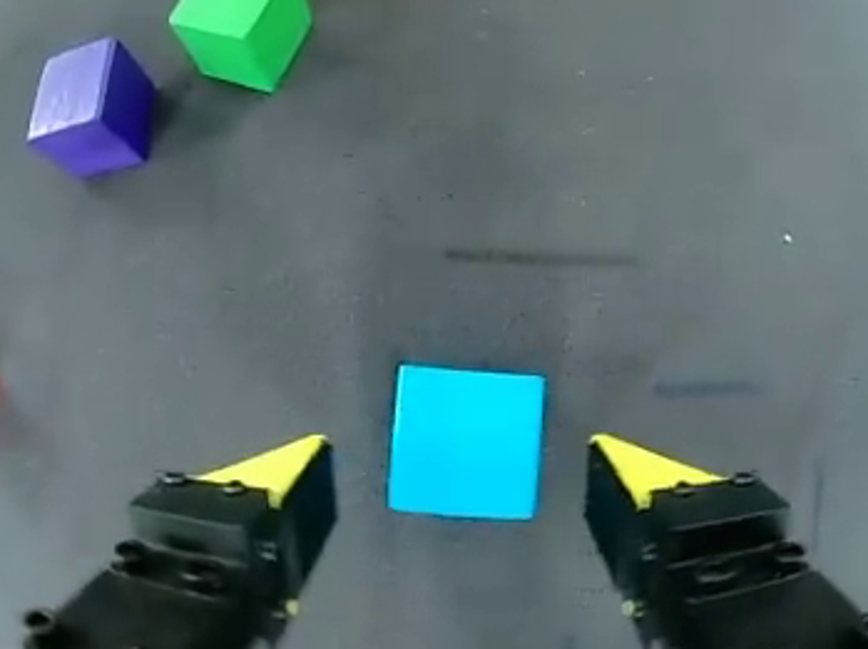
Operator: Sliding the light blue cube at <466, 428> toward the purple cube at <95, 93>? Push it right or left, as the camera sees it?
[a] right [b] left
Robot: [b] left
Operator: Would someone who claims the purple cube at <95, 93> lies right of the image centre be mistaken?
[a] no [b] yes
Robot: [b] yes
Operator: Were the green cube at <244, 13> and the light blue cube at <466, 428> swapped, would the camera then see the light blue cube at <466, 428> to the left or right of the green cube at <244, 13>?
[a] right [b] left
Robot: [b] left
